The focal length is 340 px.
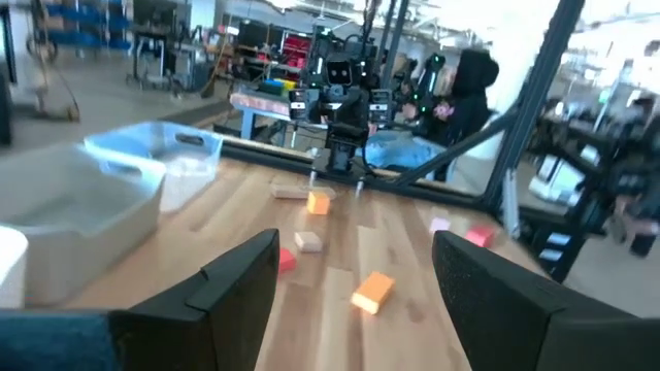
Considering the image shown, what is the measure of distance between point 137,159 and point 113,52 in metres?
4.859

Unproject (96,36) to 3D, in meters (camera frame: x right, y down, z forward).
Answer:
(-2.943, -1.898, 4.122)

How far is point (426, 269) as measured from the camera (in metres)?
0.476

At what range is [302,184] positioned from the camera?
2.265 ft

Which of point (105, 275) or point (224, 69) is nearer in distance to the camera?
point (105, 275)

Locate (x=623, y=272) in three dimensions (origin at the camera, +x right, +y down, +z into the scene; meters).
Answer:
(2.134, 0.616, 2.424)

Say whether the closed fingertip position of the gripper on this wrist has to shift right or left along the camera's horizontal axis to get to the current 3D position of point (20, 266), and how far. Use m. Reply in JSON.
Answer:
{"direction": "left", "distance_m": 0.231}

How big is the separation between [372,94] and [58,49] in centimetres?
489.9

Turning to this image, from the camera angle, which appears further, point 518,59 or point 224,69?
point 224,69

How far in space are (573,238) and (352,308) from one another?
0.660 m

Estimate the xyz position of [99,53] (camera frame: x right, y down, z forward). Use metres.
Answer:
(-2.965, -1.728, 4.209)

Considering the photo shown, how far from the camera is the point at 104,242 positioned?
1.060 feet

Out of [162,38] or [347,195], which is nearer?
[347,195]

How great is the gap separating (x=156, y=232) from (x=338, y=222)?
10.76 inches

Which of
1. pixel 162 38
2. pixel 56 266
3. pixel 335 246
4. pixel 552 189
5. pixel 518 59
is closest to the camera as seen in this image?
pixel 56 266

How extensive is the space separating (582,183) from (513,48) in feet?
11.134

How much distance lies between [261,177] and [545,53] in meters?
0.601

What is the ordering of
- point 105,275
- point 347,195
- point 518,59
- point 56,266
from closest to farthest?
point 56,266, point 105,275, point 347,195, point 518,59

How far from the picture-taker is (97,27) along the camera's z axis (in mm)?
4069

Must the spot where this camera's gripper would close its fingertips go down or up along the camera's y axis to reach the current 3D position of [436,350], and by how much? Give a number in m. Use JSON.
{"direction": "down", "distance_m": 0.143}

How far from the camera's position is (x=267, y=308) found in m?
0.091

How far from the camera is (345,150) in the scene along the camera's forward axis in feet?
2.422

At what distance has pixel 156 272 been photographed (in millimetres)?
353

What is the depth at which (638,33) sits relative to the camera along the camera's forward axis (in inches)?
129.47

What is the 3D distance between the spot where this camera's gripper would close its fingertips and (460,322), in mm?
36

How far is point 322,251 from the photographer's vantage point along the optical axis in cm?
46.3

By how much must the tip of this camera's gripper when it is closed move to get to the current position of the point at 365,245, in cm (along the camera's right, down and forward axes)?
(4.0, 6.7, 39.5)
